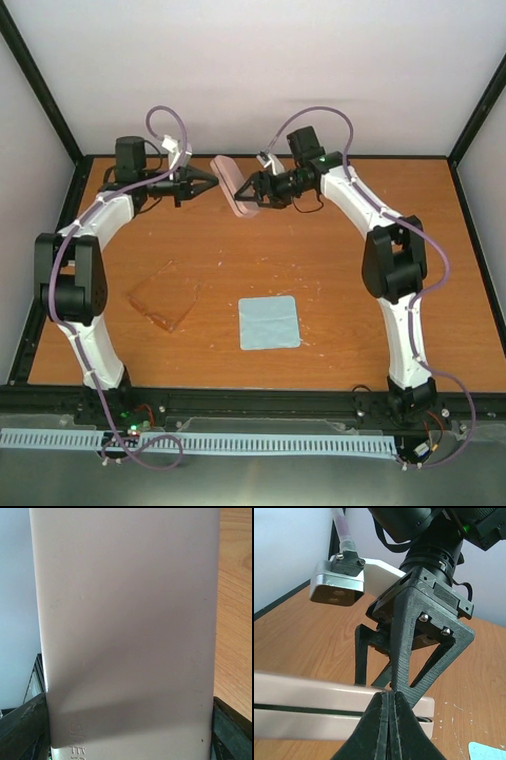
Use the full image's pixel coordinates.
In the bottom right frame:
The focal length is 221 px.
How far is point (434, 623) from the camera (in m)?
0.158
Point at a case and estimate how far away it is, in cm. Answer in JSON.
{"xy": [275, 687], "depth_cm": 11.7}
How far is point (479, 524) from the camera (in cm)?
20.2
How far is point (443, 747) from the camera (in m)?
0.345
